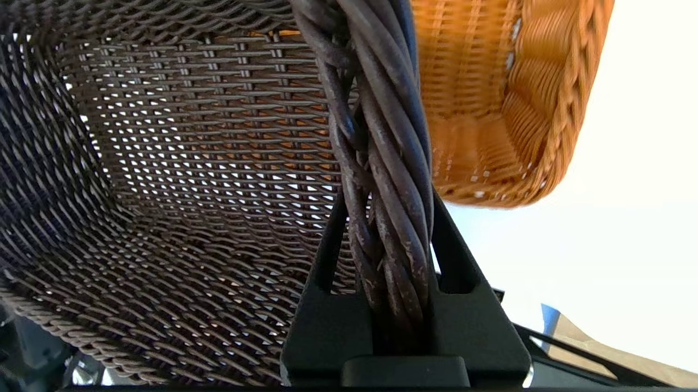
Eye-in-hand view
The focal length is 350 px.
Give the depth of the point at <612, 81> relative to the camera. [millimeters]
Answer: 260mm
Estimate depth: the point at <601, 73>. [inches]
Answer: 10.3in
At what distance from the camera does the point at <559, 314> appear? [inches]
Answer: 12.7in
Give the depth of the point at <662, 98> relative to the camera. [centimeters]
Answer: 25.2cm
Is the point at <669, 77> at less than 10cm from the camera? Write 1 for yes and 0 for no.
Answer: 0
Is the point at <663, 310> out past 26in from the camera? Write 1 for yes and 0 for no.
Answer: 0
